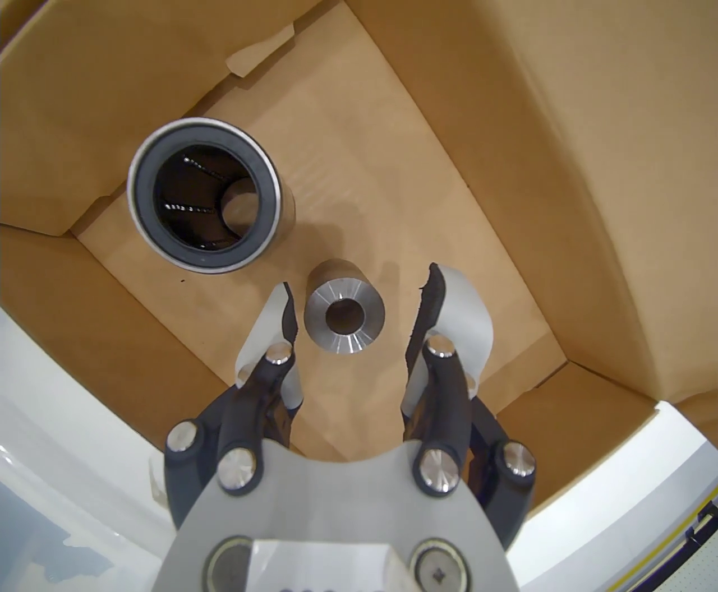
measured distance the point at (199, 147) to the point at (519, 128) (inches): 4.7
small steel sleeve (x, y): (344, 318)
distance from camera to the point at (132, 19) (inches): 3.5
